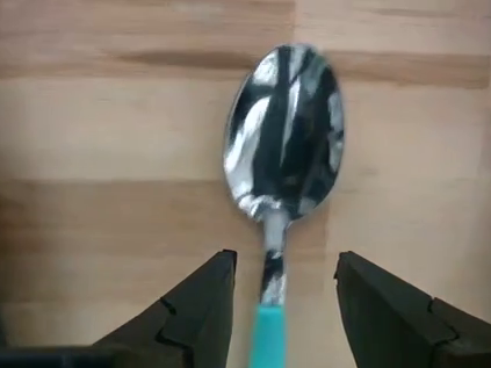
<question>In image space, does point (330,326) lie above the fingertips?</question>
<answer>No.</answer>
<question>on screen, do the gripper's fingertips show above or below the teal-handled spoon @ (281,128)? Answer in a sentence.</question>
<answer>In the shot, the gripper's fingertips are below the teal-handled spoon @ (281,128).</answer>
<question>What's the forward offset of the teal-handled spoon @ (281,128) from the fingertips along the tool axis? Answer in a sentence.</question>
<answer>The gripper's remaining advance to be level with the teal-handled spoon @ (281,128) is 0.8 inches.</answer>
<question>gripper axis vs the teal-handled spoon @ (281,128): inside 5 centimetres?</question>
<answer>yes</answer>
